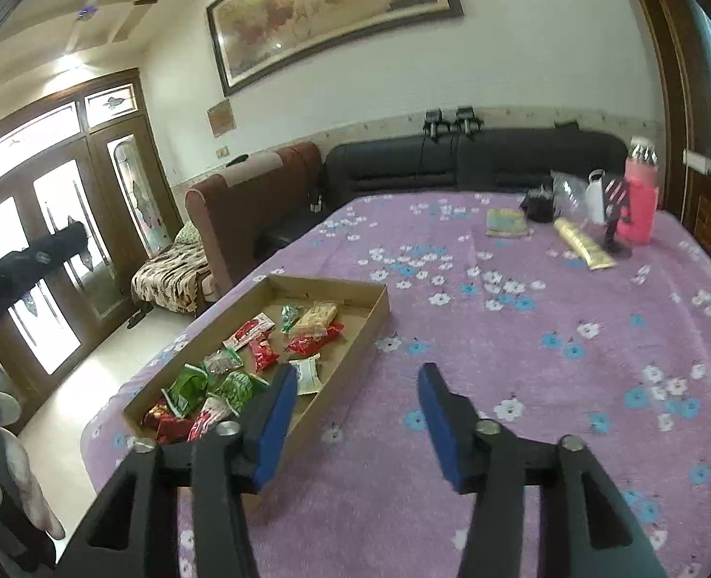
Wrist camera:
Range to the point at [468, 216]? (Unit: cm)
56.9 centimeters
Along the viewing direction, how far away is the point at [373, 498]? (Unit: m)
0.177 meters
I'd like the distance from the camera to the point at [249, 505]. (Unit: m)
0.171 meters
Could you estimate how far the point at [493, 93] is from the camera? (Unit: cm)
124.2 centimeters
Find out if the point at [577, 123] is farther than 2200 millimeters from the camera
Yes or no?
no
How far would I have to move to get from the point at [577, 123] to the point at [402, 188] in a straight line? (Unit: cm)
109.5 centimeters
